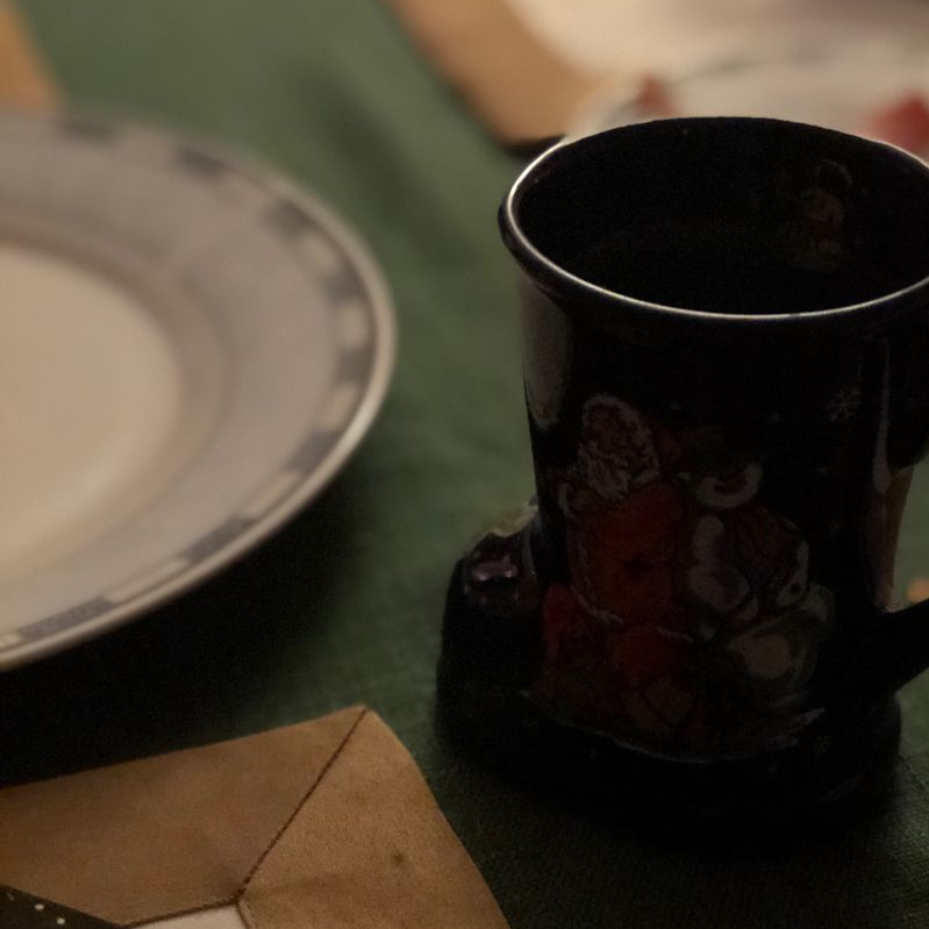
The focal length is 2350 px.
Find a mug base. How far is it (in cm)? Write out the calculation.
Location: (621, 767)
Edge pixels: (442, 665), (862, 808)
Apparent span = sqrt((862 - 442)^2 + (808 - 665)^2) = 444 px
True span: about 8.3 cm
Distance from the camera = focal length * true span / apparent span = 2350 * 8.3 / 444 = 43.9 cm
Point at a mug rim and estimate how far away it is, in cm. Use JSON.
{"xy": [700, 316], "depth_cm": 38.3}
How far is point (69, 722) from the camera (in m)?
0.458
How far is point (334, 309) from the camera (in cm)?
55.1
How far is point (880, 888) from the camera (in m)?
0.430
